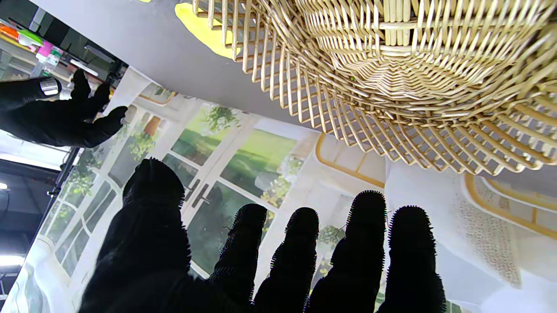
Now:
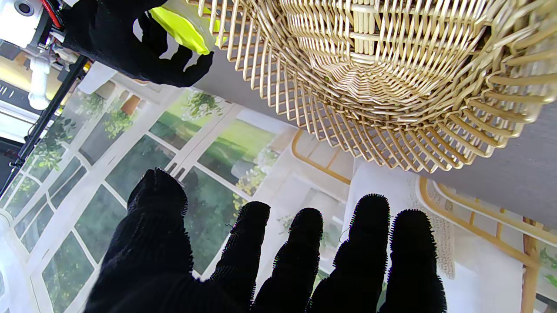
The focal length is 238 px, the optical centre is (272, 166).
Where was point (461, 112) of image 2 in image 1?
[531, 100]
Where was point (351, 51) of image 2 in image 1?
[382, 44]
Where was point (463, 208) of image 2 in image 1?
[522, 205]
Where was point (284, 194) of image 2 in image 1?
[313, 204]
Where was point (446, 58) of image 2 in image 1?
[505, 38]
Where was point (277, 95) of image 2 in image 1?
[299, 102]
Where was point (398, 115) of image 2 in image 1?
[442, 110]
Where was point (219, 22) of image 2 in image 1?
[232, 33]
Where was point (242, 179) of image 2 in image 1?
[267, 191]
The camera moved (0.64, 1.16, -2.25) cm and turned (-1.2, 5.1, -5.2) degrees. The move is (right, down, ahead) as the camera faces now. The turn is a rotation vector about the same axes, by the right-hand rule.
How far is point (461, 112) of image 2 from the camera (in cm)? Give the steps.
In image 1: (531, 100)
Lens distortion: too large to triangulate
Depth: about 18.2 cm
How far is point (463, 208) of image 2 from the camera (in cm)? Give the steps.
In image 1: (522, 205)
Lens distortion: small
With the camera's turn undone = (522, 205) rotated by (1.2, -5.1, 5.2) degrees = (477, 217)
Shift in x = 477 - 463 = 14 px
Pixels from centre = 477 - 272 = 205 px
Depth = (focal length * move right - pixels from centre * move ahead) / shift = (238 * 0.64 - 205 * (-2.25)) / 14 = (152.32 - (-461.25)) / 14 = 613.57 / 14 = 43.8 cm
